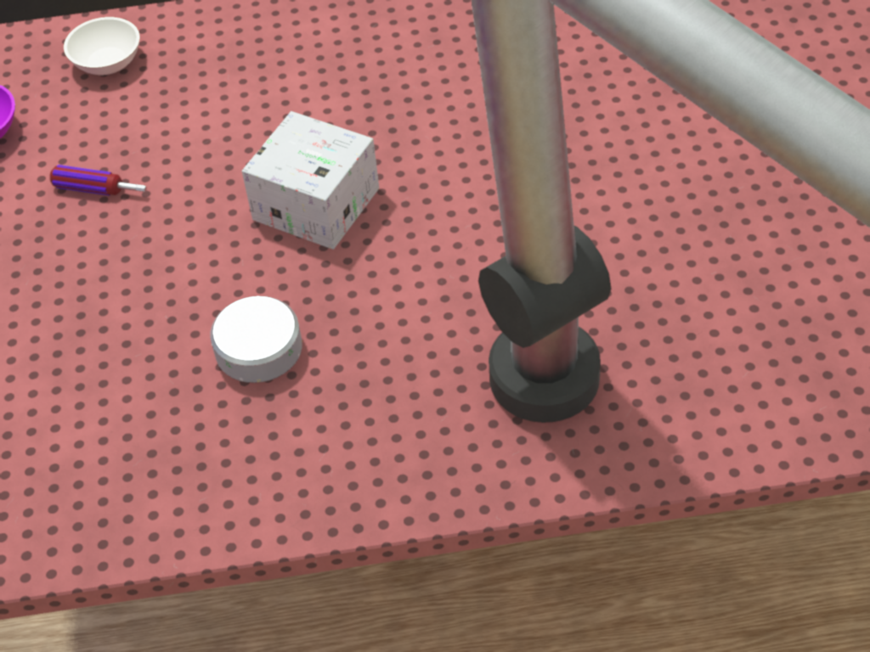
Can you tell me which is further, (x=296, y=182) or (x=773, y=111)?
(x=296, y=182)

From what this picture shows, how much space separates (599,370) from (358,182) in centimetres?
33.4

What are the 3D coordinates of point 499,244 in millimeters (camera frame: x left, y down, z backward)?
(-66, -83, -1532)

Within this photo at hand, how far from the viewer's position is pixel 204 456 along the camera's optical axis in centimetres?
138.9

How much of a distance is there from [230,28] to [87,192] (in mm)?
295

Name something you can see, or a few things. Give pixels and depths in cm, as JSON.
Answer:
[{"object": "box", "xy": [311, 179], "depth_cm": 150.3}, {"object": "screwdriver", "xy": [90, 181], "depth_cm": 159.5}]

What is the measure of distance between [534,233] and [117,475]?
45.4cm

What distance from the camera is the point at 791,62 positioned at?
0.970 m

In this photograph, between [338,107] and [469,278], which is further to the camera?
[338,107]

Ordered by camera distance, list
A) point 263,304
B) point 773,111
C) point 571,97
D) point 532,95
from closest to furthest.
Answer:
point 773,111
point 532,95
point 263,304
point 571,97

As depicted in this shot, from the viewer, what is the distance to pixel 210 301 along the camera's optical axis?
1.506 metres

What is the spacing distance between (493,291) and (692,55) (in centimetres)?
37.6

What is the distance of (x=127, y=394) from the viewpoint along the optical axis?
4.721ft

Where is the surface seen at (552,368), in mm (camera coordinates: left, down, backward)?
(-106, 39, -1359)

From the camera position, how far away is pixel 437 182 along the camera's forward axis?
1.594 metres

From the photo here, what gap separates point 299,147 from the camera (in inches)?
60.36

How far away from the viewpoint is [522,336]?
129.8 centimetres

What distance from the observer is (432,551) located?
1336mm
